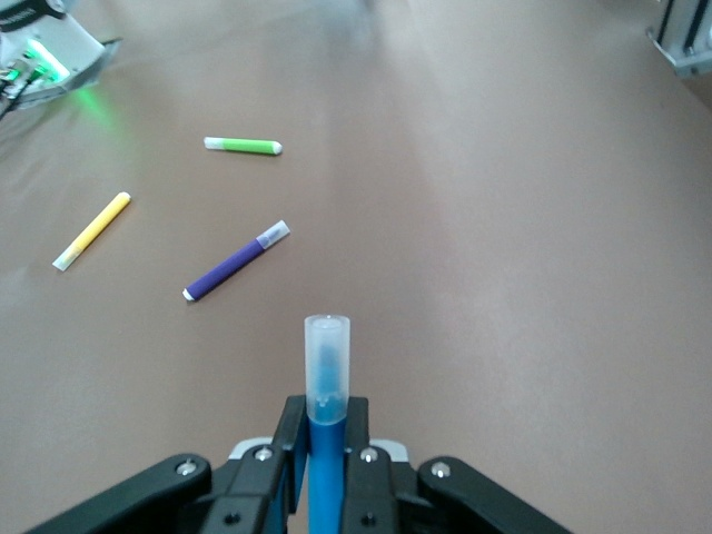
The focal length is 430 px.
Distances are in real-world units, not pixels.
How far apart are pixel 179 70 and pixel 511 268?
0.738 m

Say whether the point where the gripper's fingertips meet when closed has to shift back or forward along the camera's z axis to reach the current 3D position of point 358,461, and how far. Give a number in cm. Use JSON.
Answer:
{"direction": "back", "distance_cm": 4.8}

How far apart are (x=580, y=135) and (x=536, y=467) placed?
32.8 cm

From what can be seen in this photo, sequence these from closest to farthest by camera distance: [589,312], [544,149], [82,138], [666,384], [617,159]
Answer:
[666,384], [589,312], [617,159], [544,149], [82,138]

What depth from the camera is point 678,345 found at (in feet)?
0.993

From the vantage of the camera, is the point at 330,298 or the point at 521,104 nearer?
the point at 330,298

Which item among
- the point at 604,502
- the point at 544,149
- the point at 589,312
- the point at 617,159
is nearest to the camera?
the point at 604,502

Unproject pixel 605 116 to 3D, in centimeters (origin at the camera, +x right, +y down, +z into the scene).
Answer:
(25.6, -15.8, 44.3)

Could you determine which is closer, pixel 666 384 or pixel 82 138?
pixel 666 384

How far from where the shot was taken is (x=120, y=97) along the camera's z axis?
0.811m

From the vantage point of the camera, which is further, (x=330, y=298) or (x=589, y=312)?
(x=330, y=298)

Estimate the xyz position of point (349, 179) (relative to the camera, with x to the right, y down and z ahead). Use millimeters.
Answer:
(-10, -103, 497)

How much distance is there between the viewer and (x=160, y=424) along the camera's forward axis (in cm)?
38.6

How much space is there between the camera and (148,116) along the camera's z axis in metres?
0.736

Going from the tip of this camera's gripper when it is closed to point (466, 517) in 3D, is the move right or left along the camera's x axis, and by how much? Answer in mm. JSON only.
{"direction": "right", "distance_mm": 35}

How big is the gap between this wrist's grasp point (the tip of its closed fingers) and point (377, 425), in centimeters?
18.0

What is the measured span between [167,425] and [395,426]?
0.683 ft

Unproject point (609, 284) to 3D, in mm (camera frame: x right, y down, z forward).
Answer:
(200, 12, 341)

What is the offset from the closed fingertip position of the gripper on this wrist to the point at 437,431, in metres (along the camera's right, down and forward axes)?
(0.069, 0.060, 0.152)

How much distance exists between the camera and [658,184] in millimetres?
380

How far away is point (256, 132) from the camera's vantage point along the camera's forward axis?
0.610 metres

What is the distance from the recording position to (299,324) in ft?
1.327

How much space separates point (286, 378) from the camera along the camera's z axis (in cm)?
37.5

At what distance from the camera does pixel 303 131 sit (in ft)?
1.900

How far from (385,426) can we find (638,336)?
0.198 m

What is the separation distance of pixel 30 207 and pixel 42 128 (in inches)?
10.19

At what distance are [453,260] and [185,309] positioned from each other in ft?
0.927
